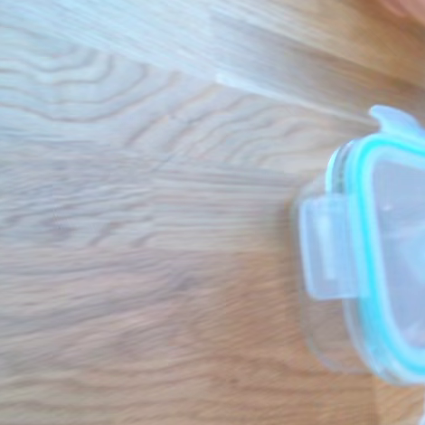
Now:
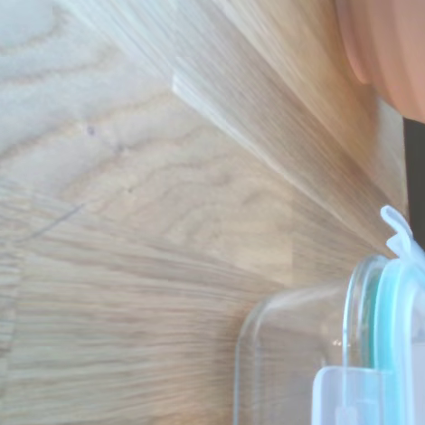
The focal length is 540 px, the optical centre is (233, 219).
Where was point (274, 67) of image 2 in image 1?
[298, 39]
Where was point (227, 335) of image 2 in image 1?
[284, 213]
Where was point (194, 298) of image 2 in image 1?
[254, 193]
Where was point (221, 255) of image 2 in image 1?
[271, 168]
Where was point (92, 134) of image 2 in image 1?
[173, 118]
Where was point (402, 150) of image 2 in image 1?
out of view
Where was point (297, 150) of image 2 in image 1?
[333, 89]
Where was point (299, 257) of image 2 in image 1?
hidden
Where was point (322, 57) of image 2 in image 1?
[351, 13]
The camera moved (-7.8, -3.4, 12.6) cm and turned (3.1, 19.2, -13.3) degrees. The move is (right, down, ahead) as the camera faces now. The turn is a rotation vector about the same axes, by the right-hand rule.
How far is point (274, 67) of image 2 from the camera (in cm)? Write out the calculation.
In image 1: (298, 39)
Lens distortion: small
Without the rotation = (298, 39) rotated by (-3.1, -19.2, 13.3) degrees = (153, 69)
Parallax in x = 153 - 274 = -121 px
Pixels from centre = 153 - 233 = -80 px
Depth = (focal length · move right - pixels from centre · move ahead) / parallax = (540 · (-7.8) - (-80) · 12.6) / (-121) = (-4212 - (-1008)) / (-121) = -3204 / (-121) = 26.5 cm
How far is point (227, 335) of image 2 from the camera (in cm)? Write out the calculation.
In image 1: (284, 213)
Lens distortion: small
Without the rotation = (284, 213) rotated by (-3.1, -19.2, 13.3) degrees = (98, 233)
Parallax in x = 98 - 227 = -129 px
Pixels from centre = 98 - 233 = -135 px
Depth = (focal length · move right - pixels from centre · move ahead) / parallax = (540 · (-7.8) - (-135) · 12.6) / (-129) = (-4212 - (-1701)) / (-129) = -2511 / (-129) = 19.5 cm
